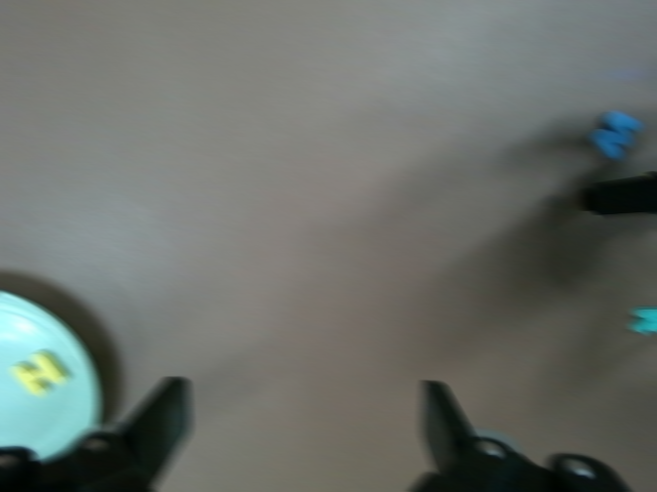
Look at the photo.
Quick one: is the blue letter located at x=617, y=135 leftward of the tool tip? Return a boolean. false
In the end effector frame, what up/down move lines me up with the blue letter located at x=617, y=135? Move 15.2cm up.
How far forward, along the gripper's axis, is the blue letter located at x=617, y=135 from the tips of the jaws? The blue letter located at x=617, y=135 is 21.7cm ahead.
